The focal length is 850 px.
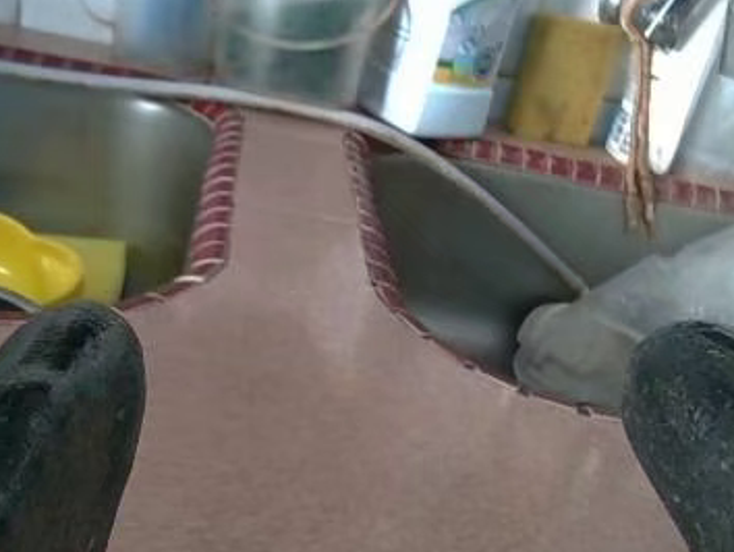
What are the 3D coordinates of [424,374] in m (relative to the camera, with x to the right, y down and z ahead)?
(0.020, 0.036, 0.302)

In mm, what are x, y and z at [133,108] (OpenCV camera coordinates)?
(-158, -113, 558)

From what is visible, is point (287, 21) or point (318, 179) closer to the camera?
point (318, 179)

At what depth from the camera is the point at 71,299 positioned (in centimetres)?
48.1

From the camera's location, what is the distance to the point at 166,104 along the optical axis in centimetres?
55.7

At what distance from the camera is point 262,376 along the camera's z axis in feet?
0.908

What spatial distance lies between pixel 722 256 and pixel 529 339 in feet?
0.479

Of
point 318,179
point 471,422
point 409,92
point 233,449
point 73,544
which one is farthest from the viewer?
point 409,92

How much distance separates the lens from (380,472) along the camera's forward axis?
0.246m

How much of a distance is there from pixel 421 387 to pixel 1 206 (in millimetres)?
414

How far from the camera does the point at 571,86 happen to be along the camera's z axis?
0.646 meters

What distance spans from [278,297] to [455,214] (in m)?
0.305

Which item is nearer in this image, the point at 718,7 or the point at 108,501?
the point at 108,501

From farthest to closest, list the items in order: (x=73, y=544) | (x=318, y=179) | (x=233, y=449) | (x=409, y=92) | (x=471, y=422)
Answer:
(x=409, y=92), (x=318, y=179), (x=471, y=422), (x=233, y=449), (x=73, y=544)

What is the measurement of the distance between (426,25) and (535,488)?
37.8 centimetres

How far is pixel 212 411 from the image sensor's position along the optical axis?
253 mm

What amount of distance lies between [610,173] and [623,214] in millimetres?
33

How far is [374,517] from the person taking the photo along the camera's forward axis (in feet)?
0.748

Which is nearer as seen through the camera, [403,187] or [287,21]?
[287,21]

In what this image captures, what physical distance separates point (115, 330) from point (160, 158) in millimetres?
493

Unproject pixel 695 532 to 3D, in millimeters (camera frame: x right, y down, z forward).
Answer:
(35, 27, 89)

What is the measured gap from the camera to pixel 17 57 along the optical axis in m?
0.555

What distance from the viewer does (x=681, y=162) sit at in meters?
0.656
